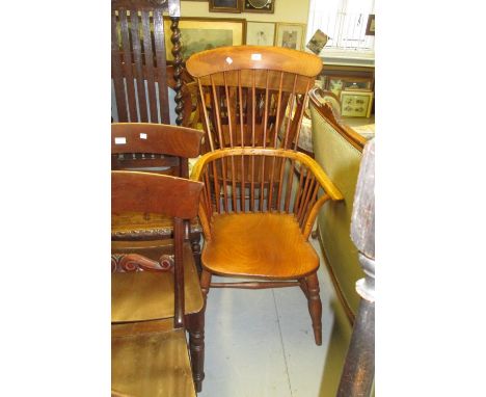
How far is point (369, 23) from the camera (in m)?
4.598
